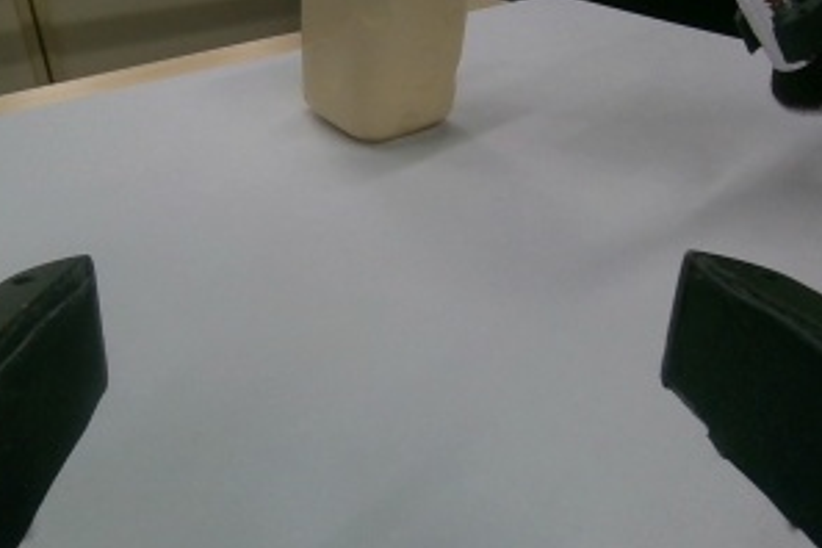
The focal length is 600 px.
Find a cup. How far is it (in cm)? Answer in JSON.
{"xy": [383, 29], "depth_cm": 32.6}
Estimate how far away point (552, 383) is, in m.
0.22
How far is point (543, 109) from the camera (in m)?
0.42
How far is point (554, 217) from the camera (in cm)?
31.2
